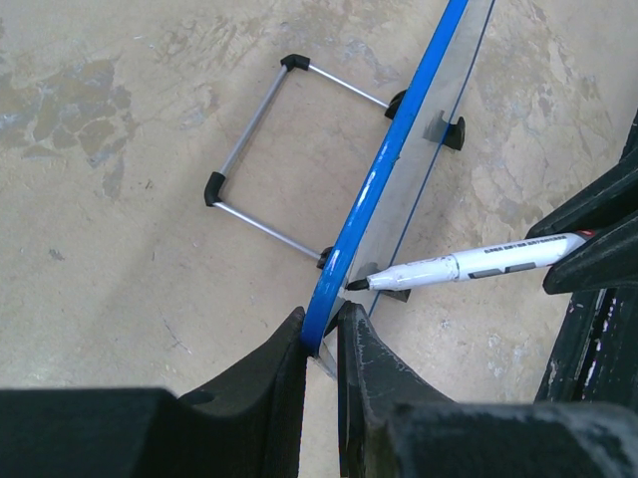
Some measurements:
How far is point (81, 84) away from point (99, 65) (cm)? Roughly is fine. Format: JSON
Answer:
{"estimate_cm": 2}
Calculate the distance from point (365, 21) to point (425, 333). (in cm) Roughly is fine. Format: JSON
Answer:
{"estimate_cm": 29}
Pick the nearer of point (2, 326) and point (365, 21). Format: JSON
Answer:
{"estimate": "point (2, 326)"}
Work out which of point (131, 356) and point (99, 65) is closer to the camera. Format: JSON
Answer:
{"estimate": "point (131, 356)"}
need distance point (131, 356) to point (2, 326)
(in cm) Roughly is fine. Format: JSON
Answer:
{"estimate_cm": 8}
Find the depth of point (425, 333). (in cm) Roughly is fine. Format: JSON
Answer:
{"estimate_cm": 33}
